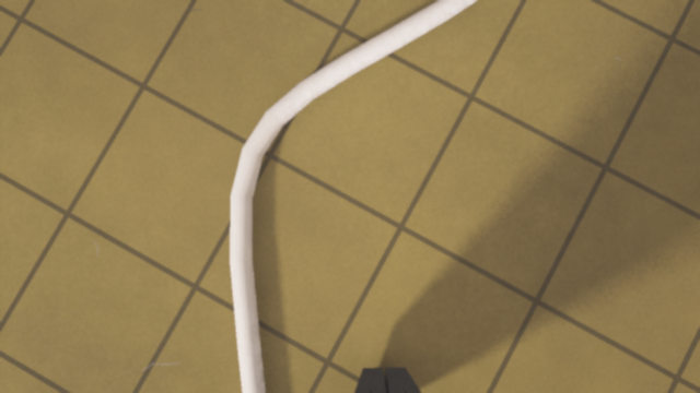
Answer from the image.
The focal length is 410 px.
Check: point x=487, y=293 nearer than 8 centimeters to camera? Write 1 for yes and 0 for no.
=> 0
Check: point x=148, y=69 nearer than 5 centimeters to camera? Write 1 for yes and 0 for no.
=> 0
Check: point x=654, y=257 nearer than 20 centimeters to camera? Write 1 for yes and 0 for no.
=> 1
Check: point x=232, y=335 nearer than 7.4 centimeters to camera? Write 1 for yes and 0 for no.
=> 0
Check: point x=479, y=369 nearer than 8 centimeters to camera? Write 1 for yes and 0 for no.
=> 0
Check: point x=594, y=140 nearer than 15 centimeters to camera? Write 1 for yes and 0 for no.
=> 1
